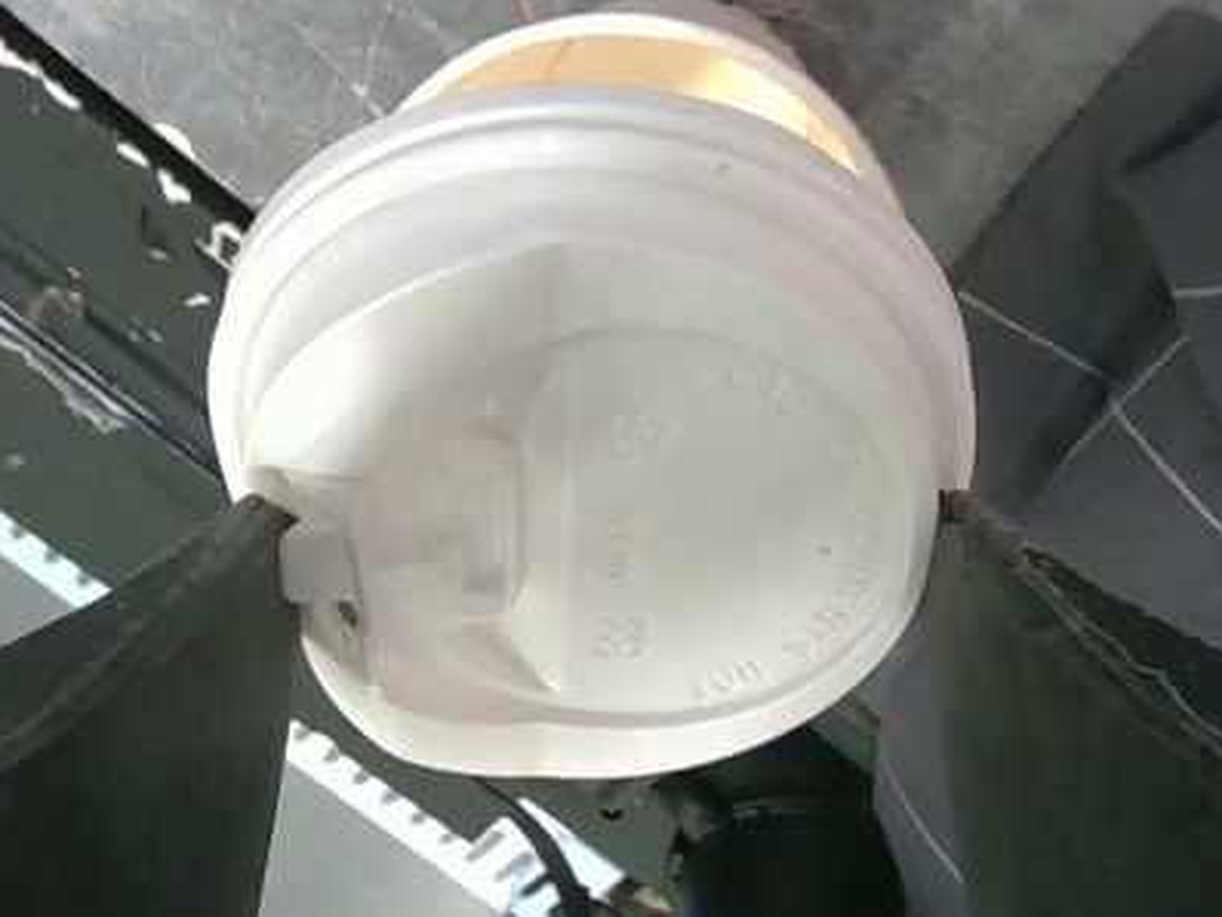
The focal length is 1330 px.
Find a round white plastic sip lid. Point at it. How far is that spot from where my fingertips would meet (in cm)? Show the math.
Where the fingertips would meet: pixel (613, 520), depth ~ 15.0 cm
Round white plastic sip lid: pixel (592, 358), depth ~ 13.1 cm
Forward = object depth - fingertip depth = 13.1 - 15.0 = -1.9 cm
Right of the fingertips ~ -0.2 cm
Down from the fingertips ~ -1.8 cm
Straight-line distance = sqrt(forward**2 + right**2 + down**2) = sqrt((-1.9)**2 + (-0.2)**2 + (-1.8)**2) = 2.6 cm
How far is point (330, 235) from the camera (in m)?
0.13
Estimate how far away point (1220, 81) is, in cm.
28.1
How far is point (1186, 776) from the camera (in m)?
0.08
